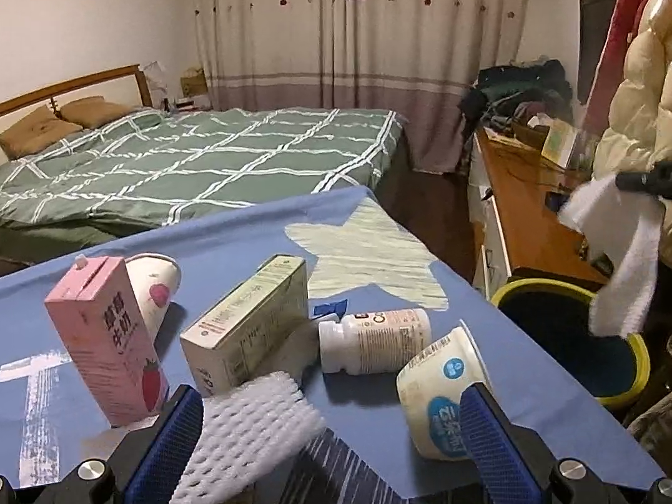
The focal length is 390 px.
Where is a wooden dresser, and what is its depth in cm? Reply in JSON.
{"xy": [524, 206], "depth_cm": 103.0}
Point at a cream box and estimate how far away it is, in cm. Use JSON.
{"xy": [244, 321], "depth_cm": 24.4}
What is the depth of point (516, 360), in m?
0.31
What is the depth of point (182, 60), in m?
2.95
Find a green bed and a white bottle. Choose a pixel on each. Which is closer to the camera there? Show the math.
Green bed: pixel (205, 163), depth: about 136.3 cm
White bottle: pixel (372, 340), depth: about 27.4 cm
Depths: 27.4 < 136.3
Closer: white bottle
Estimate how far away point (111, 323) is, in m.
0.20
